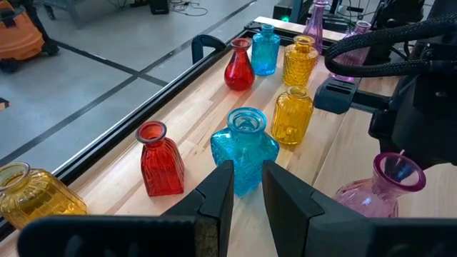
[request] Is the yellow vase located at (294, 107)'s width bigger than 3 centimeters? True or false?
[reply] true
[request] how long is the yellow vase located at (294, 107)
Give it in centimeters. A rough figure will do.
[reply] 10 centimeters end to end.
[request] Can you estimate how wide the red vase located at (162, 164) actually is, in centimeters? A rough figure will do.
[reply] Somewhere near 5 centimeters.
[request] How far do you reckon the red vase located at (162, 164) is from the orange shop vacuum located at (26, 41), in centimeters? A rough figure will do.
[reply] That's roughly 274 centimeters.
